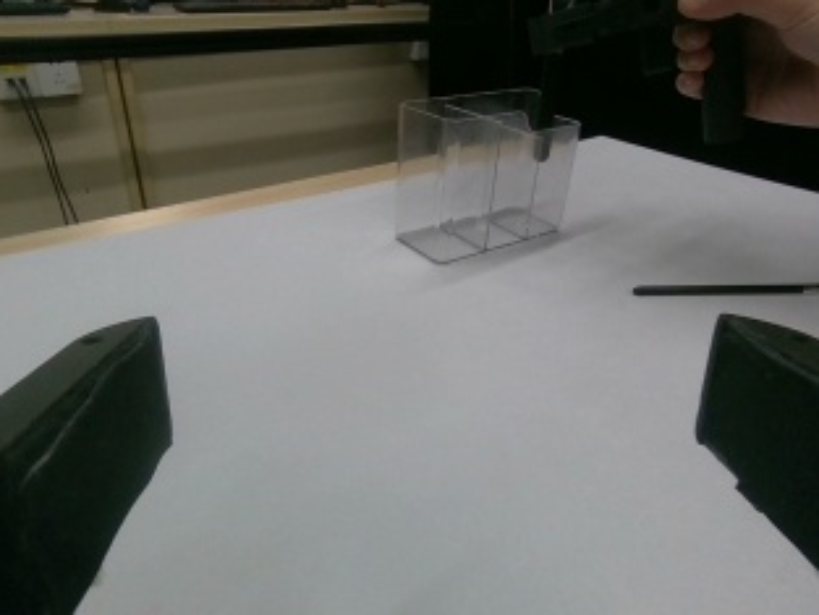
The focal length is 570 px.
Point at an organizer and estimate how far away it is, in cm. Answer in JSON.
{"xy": [482, 150], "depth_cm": 36.9}
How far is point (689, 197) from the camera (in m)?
0.525
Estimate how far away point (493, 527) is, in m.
0.212
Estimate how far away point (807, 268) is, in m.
0.405
